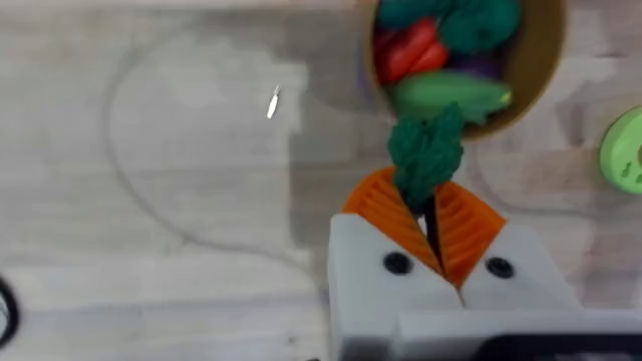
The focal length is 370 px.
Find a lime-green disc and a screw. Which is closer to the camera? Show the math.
Lime-green disc: at (620, 150), depth ≈ 36.8 cm
Screw: at (397, 264), depth ≈ 11.5 cm
Comparison: 11.5 < 36.8
Closer: screw
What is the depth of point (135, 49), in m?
0.33
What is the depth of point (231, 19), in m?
0.33
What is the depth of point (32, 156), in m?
0.34
